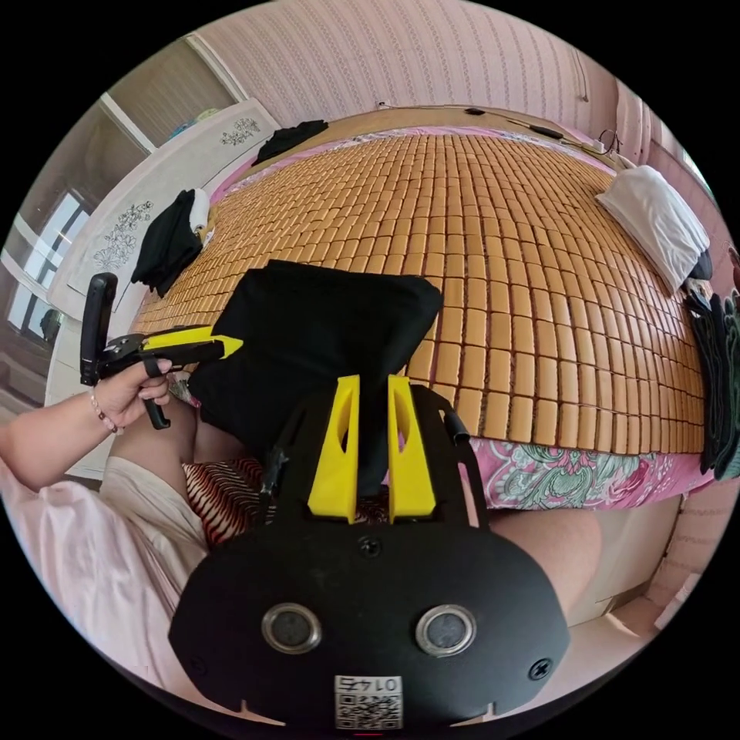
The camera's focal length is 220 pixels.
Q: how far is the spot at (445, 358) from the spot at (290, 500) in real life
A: 16.9 cm
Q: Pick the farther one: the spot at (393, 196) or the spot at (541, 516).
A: the spot at (393, 196)
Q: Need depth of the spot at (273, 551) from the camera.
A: 4.1 cm
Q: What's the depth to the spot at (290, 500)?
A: 5.8 cm
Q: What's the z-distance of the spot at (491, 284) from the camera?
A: 19.4 cm
